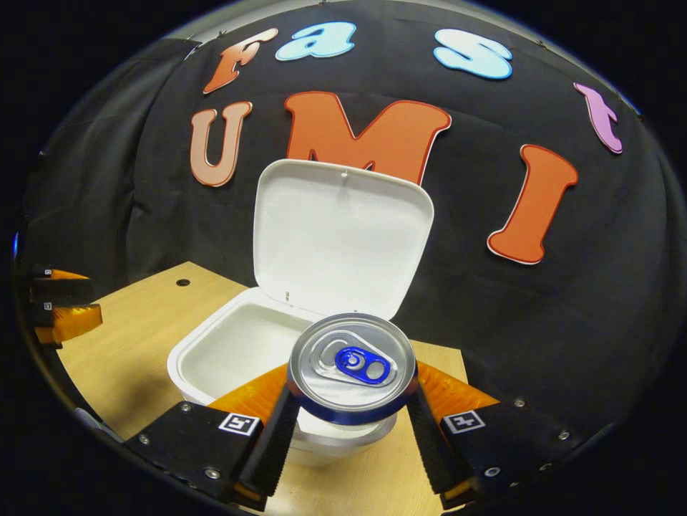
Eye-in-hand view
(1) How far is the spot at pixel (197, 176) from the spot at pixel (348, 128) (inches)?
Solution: about 20.7 inches
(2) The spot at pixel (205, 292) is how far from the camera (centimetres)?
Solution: about 65.7 centimetres
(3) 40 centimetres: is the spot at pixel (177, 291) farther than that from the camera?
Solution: yep
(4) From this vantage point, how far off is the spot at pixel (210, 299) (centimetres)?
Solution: about 62.4 centimetres
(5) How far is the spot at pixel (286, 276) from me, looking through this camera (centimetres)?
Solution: about 28.1 centimetres
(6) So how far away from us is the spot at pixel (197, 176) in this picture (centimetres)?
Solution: about 60.3 centimetres
